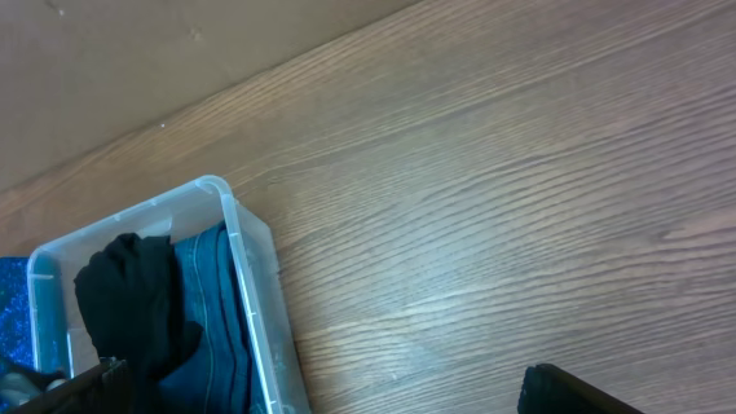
Q: The black garment at (x=127, y=283) within 20 centimetres of the fingers' ends?
A: no
Q: Should the TCP slide left or right to align with the container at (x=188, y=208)?
A: left
Q: In the tool frame, what's the up-or-down component of the offset to the blue cloth at (x=214, y=387) from the tool axis?
A: down: 26.6 centimetres
